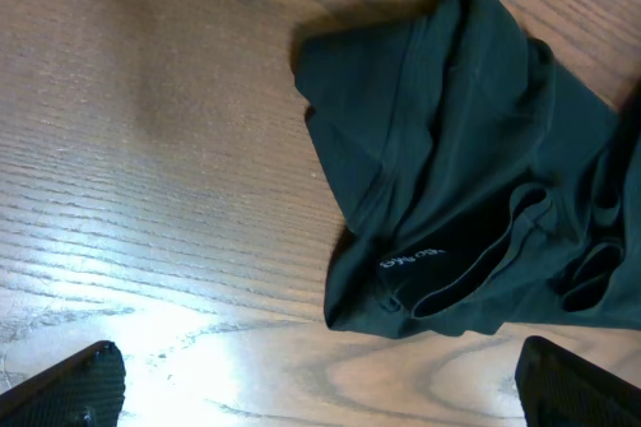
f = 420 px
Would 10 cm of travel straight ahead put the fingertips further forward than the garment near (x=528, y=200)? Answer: No.
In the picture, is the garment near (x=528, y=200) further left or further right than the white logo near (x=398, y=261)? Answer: Right.
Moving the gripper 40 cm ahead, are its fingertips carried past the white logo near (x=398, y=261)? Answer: Yes.
